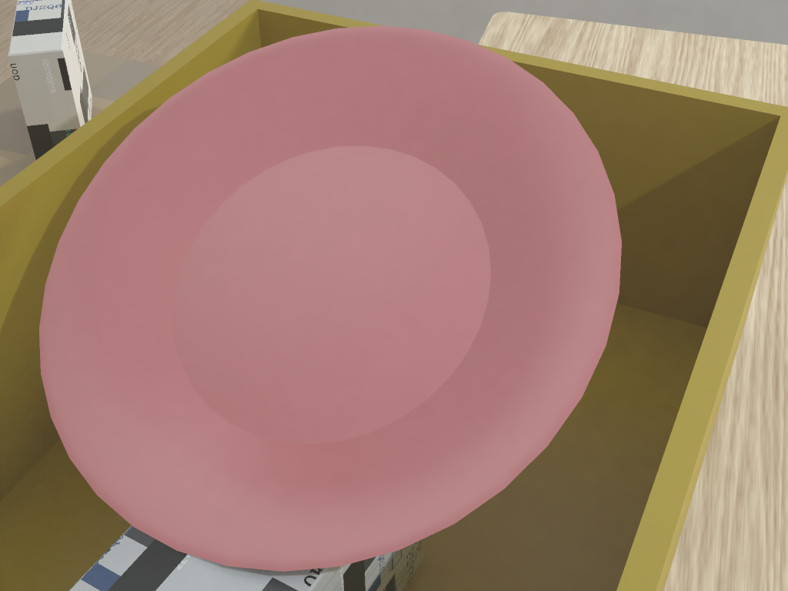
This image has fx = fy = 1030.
Along the viewing direction, how far away is the plate at 330,298? Round it.
About 0.36 metres.
I'd like the distance from the camera to the box at 49,71. Round it.
About 0.56 metres.
Distance of the spot at pixel 596,201 from the lens? Round it.
About 0.33 metres.
What distance separates the spot at pixel 372,555 from the camera? Round it.
About 0.30 metres.
Is the spot at pixel 183,411 at less than 0.7 metres from the camera?
Yes.
Need to know how much deeper the spot at pixel 700,2 is than the spot at pixel 185,482. Round it.
About 0.56 metres.
